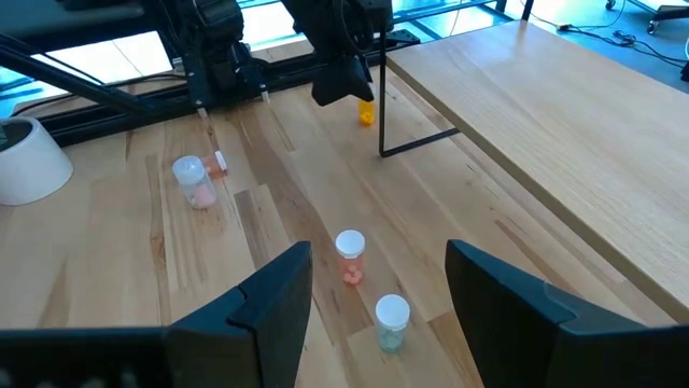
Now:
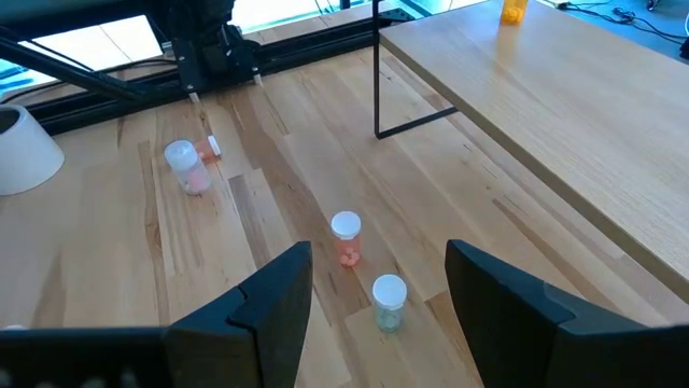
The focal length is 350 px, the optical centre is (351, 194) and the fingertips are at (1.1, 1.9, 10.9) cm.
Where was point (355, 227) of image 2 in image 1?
[359, 246]
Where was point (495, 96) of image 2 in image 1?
[498, 119]
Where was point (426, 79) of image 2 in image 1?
[431, 101]
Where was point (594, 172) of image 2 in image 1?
[596, 198]
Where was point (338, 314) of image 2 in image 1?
[340, 332]
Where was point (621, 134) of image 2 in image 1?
[622, 160]
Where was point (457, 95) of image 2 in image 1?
[460, 118]
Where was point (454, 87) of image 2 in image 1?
[458, 111]
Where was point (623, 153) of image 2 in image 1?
[625, 180]
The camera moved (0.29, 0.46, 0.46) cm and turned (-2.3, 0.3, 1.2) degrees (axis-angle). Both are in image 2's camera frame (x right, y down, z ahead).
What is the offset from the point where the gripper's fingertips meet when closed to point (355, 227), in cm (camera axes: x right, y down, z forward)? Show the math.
Match in image 1: (359, 246)
Lens distortion: small
With the camera's turn undone = (359, 246) rotated by (2.3, -0.3, -1.2) degrees = (358, 232)
Parallax in y = 232 - 227 = 5 px, too small to triangulate
Depth ≈ 31.0 cm
Right of the camera = (x - centre x) * depth / focal length = (355 - 351) * 31.0 / 350 = 0.4 cm
Down from the camera = (y - centre y) * depth / focal length = (227 - 194) * 31.0 / 350 = 2.9 cm
Offset = (right, down, depth) - fingertips = (0.4, 2.9, 31.0) - (1.1, 1.9, 10.9) = (-0.7, 1.0, 20.1) cm
Between the fingers? no
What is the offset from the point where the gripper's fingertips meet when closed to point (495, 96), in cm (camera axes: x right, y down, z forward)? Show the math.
Match in image 1: (498, 119)
Lens distortion: small
With the camera's turn undone = (498, 119) rotated by (2.3, -0.3, -1.2) degrees = (495, 101)
Parallax in y = 101 - 96 = 5 px, too small to triangulate
Depth ≈ 28.4 cm
Right of the camera = (x - centre x) * depth / focal length = (495 - 351) * 28.4 / 350 = 11.7 cm
Down from the camera = (y - centre y) * depth / focal length = (96 - 194) * 28.4 / 350 = -8.0 cm
Offset = (right, down, depth) - fingertips = (11.7, -8.0, 28.4) - (1.1, 1.9, 10.9) = (10.6, -9.9, 17.5) cm
Between the fingers? no
